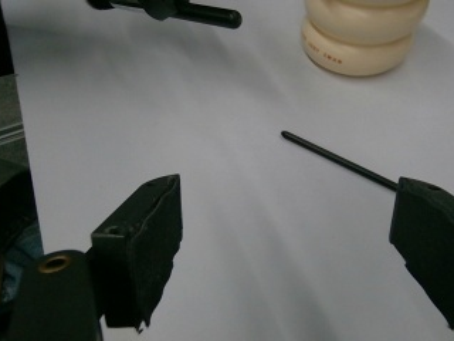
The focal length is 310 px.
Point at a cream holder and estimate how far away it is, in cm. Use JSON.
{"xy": [358, 31], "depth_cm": 24.0}
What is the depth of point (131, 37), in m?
0.327
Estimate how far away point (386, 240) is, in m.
0.201
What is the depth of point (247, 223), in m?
0.210
